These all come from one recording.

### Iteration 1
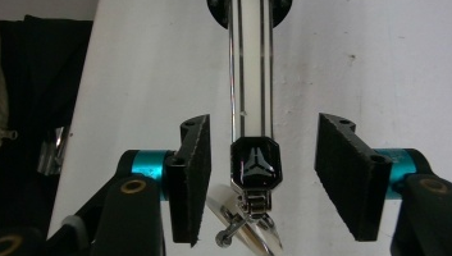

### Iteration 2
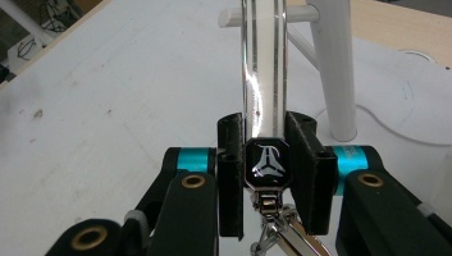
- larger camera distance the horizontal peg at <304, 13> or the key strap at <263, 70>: the horizontal peg
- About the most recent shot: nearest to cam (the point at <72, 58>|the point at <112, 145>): the point at <112, 145>
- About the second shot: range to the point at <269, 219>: 3.8 inches
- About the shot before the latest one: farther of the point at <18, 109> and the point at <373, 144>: the point at <18, 109>
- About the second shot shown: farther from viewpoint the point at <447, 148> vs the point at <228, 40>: the point at <228, 40>
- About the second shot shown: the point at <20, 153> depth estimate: 16.2 inches
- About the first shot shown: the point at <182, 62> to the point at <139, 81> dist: 1.8 inches
